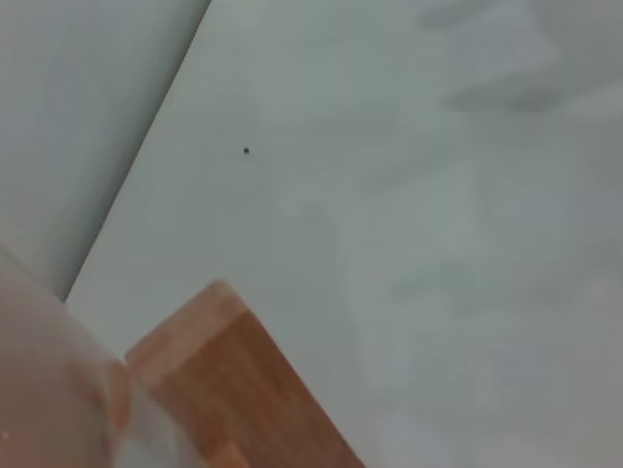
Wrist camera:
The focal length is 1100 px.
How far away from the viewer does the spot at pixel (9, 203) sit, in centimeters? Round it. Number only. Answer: 43
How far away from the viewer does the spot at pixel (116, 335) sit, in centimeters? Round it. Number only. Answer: 42
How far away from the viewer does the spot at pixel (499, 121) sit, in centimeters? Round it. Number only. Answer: 42
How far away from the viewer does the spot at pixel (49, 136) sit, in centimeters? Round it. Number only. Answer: 45
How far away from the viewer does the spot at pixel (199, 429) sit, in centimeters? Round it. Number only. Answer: 27
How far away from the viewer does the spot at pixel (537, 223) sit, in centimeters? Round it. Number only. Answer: 39
